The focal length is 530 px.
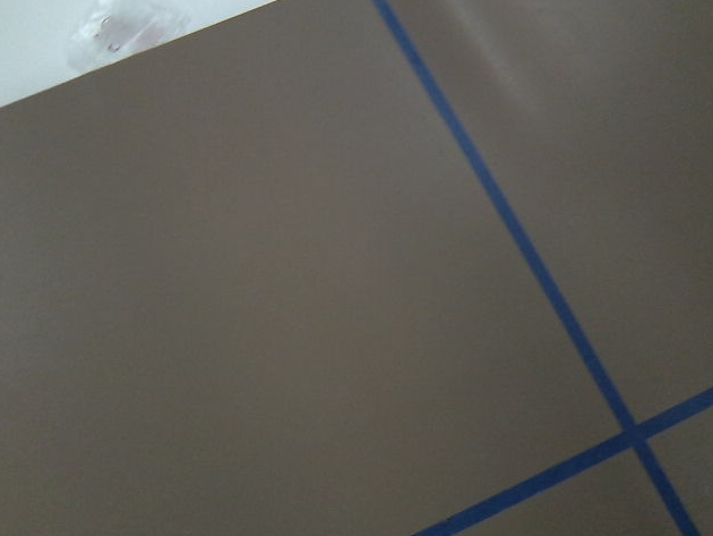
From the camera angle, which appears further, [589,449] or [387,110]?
[387,110]

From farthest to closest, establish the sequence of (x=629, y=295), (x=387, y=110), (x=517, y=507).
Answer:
1. (x=387, y=110)
2. (x=629, y=295)
3. (x=517, y=507)

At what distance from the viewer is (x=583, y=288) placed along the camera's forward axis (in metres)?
0.359

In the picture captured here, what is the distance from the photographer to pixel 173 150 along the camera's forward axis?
1.269 feet

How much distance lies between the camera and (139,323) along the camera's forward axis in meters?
0.356

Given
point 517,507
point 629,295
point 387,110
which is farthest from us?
point 387,110

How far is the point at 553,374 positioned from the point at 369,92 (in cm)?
24.1

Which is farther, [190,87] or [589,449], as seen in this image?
[190,87]

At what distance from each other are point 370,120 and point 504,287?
0.511 feet

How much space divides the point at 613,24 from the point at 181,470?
0.453m

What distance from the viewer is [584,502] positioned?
32.6 centimetres

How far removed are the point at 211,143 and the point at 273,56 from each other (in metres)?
0.085

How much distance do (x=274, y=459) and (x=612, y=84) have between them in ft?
1.194

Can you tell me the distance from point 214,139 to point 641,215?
31.2cm

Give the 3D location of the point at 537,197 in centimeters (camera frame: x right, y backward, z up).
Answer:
(12.9, -37.5, 5.0)

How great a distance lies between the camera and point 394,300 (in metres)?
0.358

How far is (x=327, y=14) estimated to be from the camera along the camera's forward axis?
41.4 centimetres

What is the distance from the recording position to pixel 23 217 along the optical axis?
0.375 meters

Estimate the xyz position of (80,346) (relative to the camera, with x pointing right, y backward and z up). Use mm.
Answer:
(-185, -352, -52)

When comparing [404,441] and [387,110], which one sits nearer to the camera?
[404,441]

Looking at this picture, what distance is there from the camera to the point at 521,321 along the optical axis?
0.354 meters

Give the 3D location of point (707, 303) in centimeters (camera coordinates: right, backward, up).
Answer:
(23.9, -35.6, -2.4)

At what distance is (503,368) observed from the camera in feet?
1.136
